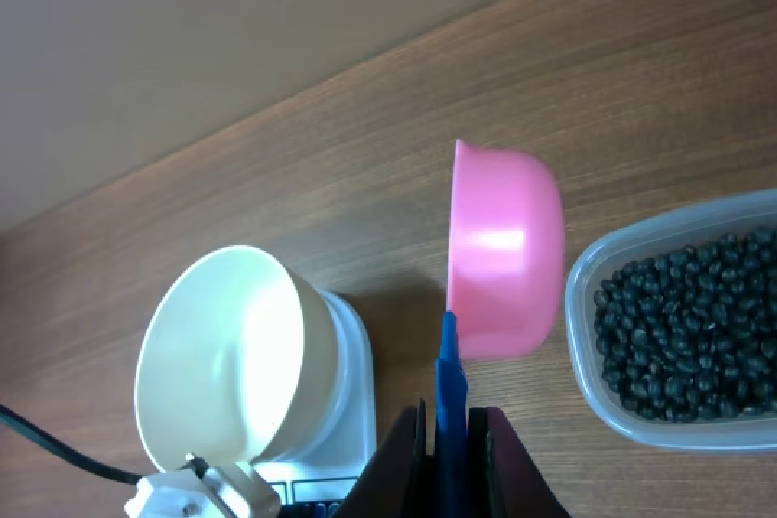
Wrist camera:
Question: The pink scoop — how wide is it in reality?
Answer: Roughly 32 millimetres

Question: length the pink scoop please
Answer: Roughly 62 millimetres

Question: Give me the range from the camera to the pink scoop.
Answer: Roughly 128 millimetres

